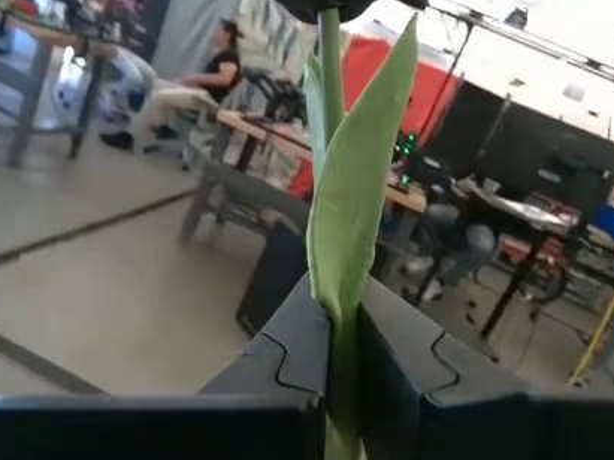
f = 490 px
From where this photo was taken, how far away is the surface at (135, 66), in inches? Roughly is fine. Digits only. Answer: 160
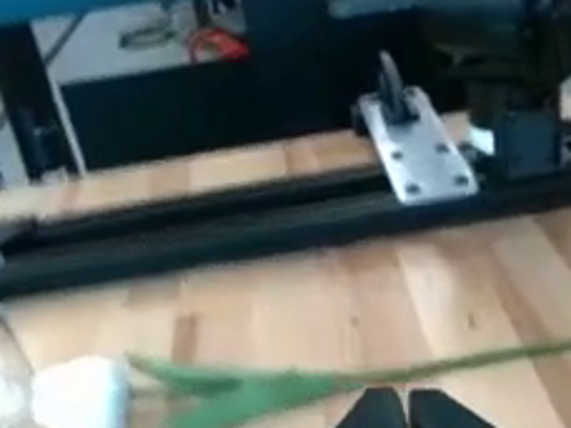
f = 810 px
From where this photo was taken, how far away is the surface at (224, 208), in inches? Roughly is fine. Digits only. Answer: 21
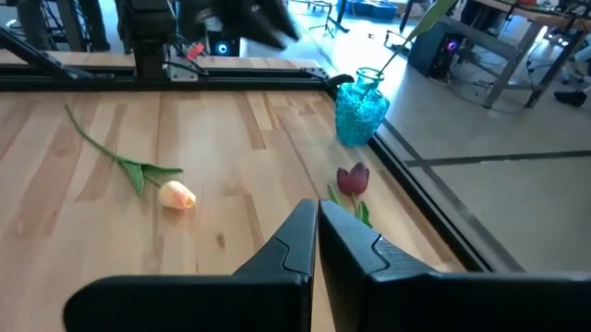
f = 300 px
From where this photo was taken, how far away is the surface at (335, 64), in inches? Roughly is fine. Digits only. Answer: 123
